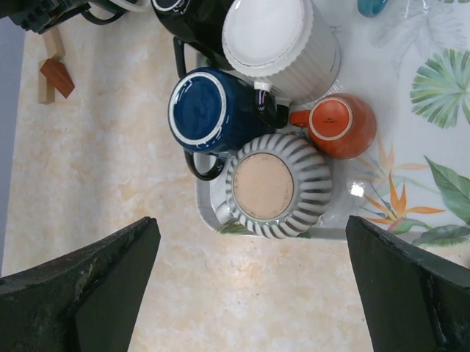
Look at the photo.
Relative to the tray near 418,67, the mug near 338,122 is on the left in the image.
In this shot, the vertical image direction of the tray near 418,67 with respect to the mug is up.
